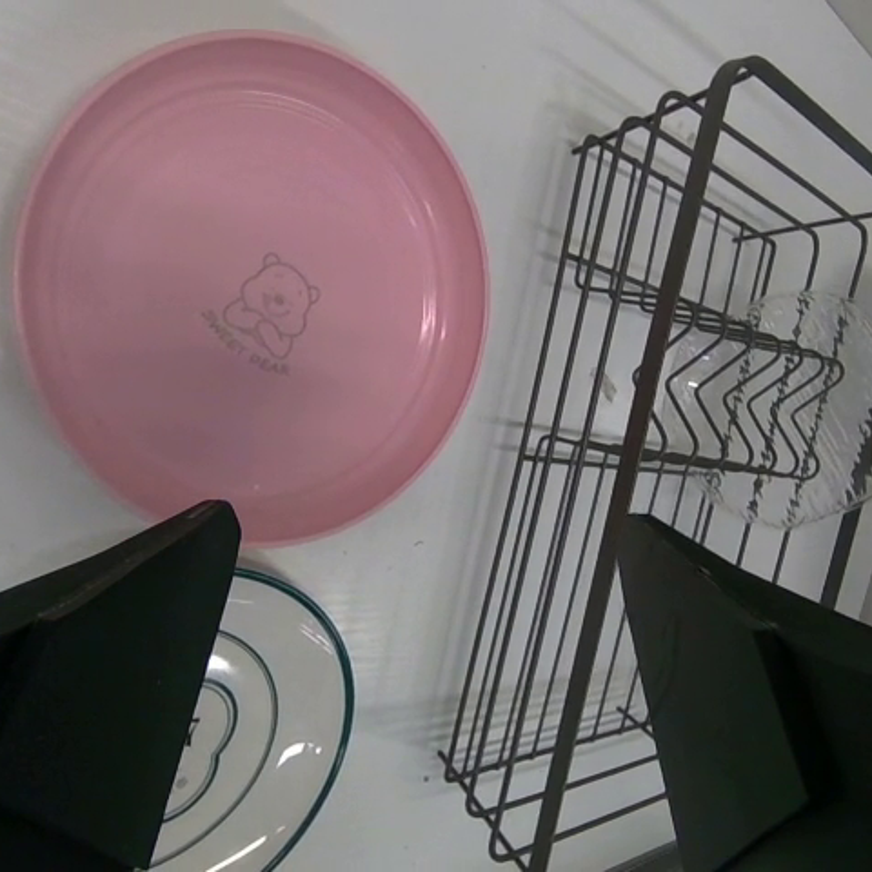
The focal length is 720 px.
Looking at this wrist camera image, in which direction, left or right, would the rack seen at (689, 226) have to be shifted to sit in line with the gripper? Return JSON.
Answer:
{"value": "left"}
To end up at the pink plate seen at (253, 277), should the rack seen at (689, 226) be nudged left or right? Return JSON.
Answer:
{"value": "left"}
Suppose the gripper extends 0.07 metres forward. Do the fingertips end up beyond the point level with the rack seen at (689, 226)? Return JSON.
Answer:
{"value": false}
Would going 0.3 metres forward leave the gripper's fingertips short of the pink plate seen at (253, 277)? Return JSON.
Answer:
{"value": false}
